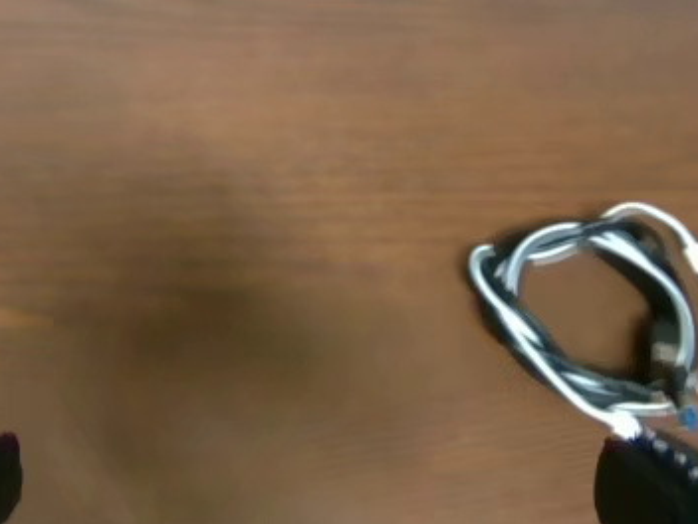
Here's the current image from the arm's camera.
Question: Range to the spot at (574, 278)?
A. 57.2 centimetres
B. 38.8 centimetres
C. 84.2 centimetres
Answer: B

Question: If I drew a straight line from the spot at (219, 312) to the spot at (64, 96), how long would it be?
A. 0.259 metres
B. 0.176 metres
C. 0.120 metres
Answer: B

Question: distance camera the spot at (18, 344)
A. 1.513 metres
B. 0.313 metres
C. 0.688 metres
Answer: B

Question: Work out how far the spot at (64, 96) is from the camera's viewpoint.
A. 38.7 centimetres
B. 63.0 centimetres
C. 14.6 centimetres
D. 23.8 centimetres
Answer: A

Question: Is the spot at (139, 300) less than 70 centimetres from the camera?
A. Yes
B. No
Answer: A

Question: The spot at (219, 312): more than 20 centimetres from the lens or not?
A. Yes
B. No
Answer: A

